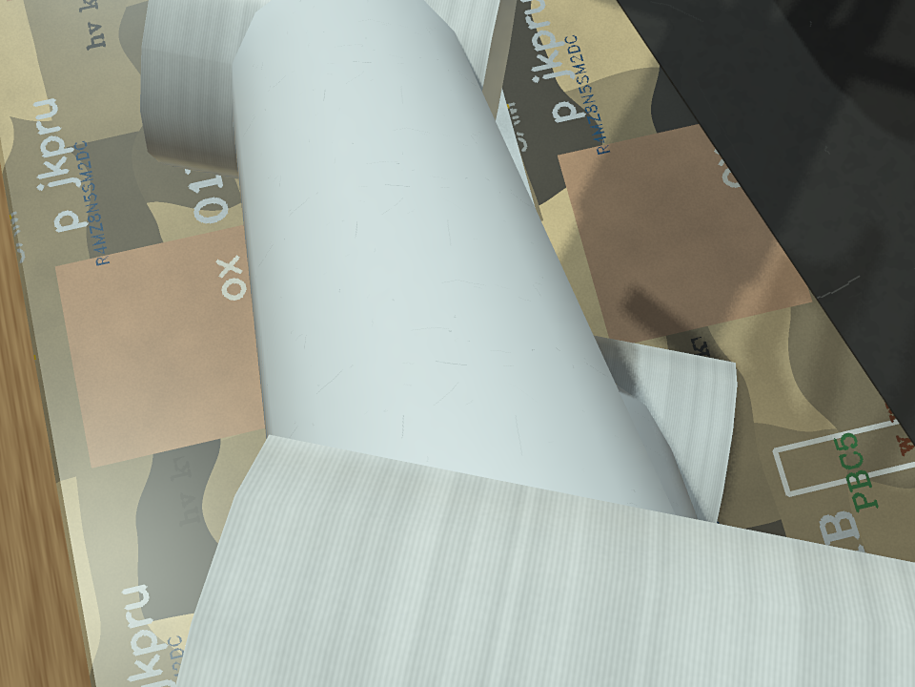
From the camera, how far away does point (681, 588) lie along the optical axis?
0.178 meters

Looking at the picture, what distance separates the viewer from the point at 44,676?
1.317 m

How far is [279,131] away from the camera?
325 millimetres

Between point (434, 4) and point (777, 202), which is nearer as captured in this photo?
point (434, 4)

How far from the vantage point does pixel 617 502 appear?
209 mm

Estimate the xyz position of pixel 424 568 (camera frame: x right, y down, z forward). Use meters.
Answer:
(-0.003, 0.023, 0.177)

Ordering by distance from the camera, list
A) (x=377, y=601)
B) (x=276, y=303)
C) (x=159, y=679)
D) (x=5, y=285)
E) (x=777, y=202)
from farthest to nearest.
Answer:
(x=5, y=285)
(x=777, y=202)
(x=159, y=679)
(x=276, y=303)
(x=377, y=601)

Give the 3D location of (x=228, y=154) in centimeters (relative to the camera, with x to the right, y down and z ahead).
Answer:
(-5.4, -4.5, 40.7)

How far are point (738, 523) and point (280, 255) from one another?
0.366 metres

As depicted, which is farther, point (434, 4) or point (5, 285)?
point (5, 285)

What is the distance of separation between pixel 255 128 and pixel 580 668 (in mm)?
194

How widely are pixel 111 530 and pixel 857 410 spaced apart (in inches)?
10.82

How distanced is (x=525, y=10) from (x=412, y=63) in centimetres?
35.8

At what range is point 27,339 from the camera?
1401mm

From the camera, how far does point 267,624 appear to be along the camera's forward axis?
0.559 feet

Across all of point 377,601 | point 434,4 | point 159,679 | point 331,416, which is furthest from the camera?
point 159,679

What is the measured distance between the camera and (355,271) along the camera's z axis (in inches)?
10.33

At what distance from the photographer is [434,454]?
21.5 cm

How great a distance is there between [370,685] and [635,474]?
0.064m

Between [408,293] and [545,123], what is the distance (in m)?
0.427

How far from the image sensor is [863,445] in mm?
630

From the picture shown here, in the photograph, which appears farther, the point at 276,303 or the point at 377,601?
the point at 276,303

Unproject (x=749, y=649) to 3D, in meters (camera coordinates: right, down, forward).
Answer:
(0.029, 0.031, 0.173)
